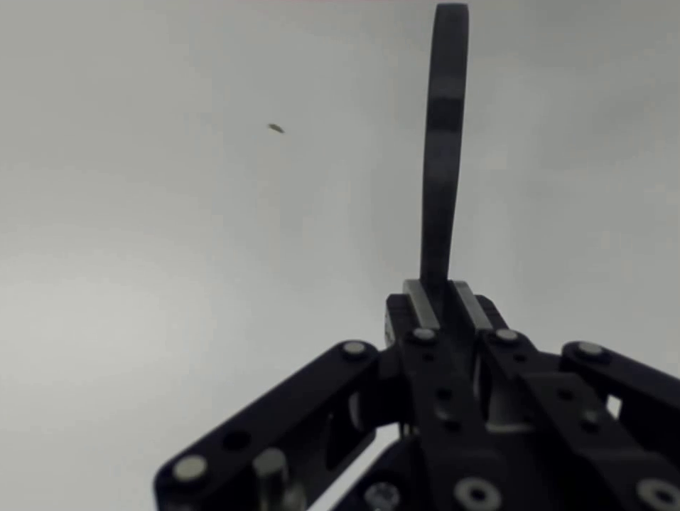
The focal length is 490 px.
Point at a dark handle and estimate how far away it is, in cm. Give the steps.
Position in the image: (445, 141)
Edges: (424, 149), (460, 151)
Apparent span = sqrt((460 - 424)**2 + (151 - 149)**2) = 36 px
True span ~ 1.1 cm
Distance = focal length * true span / apparent span = 490 * 1.1 / 36 = 15.0 cm
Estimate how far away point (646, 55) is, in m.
0.190
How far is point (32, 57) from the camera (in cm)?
23.6
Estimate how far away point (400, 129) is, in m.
0.217
